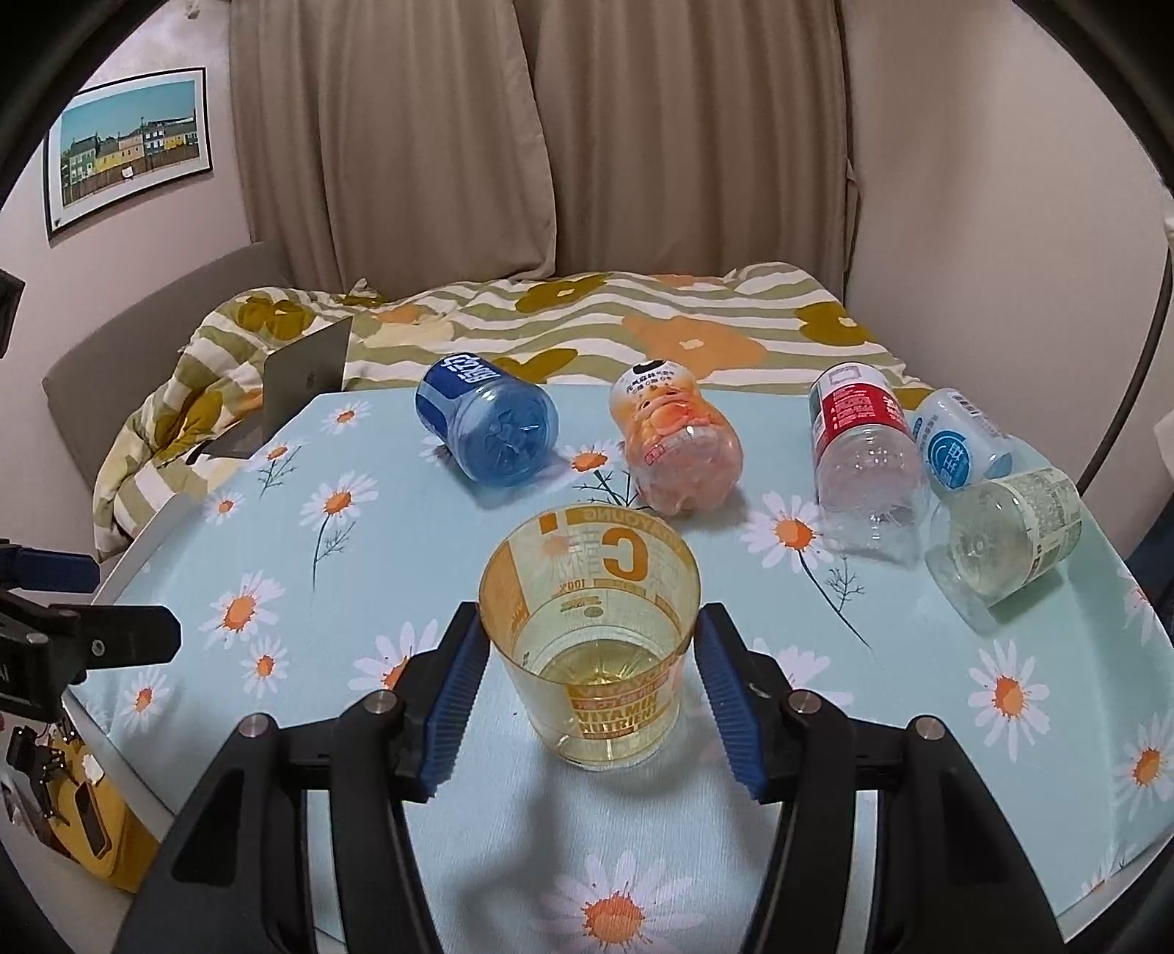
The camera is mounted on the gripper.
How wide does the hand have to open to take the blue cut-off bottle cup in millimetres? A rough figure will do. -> Roughly 61 mm.
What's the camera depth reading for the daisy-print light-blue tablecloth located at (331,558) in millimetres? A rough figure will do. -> Roughly 237 mm from the viewpoint.
